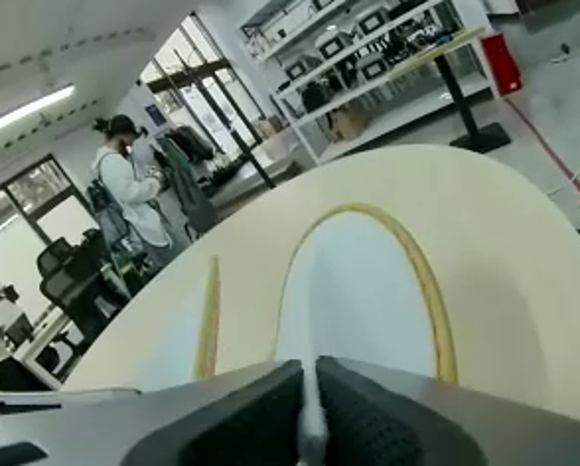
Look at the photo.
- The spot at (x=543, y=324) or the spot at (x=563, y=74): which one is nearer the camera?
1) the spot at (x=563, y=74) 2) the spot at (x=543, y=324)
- 2) the spot at (x=543, y=324)
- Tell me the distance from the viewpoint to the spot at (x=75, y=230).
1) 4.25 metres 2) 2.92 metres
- 1) 4.25 metres
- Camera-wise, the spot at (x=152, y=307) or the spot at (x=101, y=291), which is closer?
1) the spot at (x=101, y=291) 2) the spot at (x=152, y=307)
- 2) the spot at (x=152, y=307)
